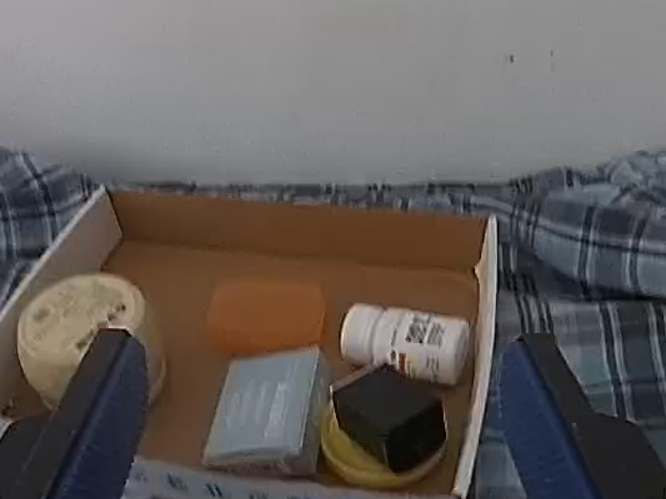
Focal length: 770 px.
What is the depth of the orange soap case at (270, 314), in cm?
40.4
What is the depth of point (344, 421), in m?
0.320
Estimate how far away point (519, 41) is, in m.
0.459
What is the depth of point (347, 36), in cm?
47.5
